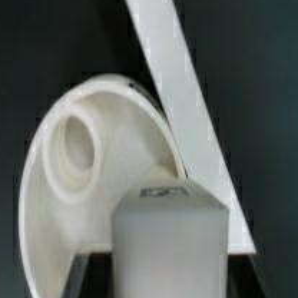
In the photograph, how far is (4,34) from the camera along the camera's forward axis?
5.95 inches

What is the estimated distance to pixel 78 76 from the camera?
0.155 metres

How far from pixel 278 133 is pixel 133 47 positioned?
109 mm

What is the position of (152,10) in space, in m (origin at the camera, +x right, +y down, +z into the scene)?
(0.002, -0.043, 0.124)

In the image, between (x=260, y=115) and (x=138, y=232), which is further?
(x=260, y=115)

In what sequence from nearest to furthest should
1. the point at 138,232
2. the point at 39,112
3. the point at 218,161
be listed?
the point at 138,232
the point at 218,161
the point at 39,112

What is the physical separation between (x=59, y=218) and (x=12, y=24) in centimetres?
7.9

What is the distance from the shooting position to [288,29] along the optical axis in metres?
0.153

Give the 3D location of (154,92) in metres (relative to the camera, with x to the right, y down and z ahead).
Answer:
(0.003, -0.022, 0.155)

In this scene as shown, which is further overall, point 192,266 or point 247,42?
point 247,42

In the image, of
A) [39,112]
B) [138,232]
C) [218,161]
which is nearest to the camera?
[138,232]

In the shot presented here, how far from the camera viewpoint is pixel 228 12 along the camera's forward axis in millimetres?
152

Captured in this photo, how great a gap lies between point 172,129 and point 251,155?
0.069 metres

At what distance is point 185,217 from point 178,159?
2.42 inches

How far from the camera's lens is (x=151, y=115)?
0.433 ft

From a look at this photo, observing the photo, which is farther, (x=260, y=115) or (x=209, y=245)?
(x=260, y=115)

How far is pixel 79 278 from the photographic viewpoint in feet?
0.246

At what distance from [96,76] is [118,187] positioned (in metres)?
0.045

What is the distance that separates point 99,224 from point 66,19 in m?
0.082

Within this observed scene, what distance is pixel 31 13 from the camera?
0.492 ft

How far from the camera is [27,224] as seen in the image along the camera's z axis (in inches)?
5.67

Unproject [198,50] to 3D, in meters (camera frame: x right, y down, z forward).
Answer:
(0.034, -0.038, 0.154)

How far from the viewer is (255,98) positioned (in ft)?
0.520
